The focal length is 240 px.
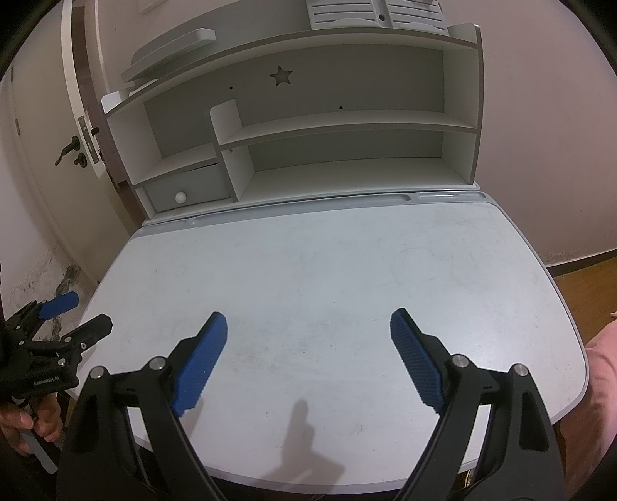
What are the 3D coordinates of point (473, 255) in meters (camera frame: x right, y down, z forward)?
(0.220, 0.003, 0.264)

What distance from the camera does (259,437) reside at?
0.156 meters

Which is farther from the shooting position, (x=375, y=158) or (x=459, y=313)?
(x=375, y=158)

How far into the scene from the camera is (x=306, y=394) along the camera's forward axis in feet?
0.603

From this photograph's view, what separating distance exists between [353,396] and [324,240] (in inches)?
8.34

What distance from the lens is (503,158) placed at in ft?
1.621

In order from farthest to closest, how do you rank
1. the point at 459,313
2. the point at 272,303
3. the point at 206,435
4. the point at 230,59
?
the point at 230,59 > the point at 272,303 > the point at 459,313 > the point at 206,435

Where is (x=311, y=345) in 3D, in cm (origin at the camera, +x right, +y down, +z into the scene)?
(0.1, 9.1, 22.0)

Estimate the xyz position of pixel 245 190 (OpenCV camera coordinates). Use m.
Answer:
(-0.140, -0.134, 0.487)

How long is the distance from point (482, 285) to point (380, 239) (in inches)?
6.00

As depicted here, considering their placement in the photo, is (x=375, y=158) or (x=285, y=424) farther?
(x=375, y=158)

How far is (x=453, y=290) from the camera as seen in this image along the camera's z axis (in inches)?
9.24

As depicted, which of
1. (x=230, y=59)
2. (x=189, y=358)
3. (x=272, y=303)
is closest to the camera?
(x=189, y=358)

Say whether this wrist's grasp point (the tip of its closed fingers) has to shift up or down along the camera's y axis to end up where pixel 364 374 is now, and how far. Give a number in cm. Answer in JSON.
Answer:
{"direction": "down", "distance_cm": 7.3}

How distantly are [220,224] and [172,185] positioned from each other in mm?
174

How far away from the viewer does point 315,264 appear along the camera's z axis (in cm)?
30.0

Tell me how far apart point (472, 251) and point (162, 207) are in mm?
632

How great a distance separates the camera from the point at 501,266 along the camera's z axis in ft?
0.786

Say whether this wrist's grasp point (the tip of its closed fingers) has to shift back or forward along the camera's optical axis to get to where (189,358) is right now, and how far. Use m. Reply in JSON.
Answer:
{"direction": "back", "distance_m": 0.059}

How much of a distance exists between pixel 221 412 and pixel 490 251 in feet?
1.251

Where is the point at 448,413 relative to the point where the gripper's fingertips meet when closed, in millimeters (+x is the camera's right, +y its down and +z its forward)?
(36, 7, -85)

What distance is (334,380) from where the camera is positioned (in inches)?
7.46

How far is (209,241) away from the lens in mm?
375

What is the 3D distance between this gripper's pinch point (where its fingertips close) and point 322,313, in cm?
12.0

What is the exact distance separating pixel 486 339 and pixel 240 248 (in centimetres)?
34.3

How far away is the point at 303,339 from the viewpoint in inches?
8.89

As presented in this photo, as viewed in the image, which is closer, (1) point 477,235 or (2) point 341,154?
(1) point 477,235
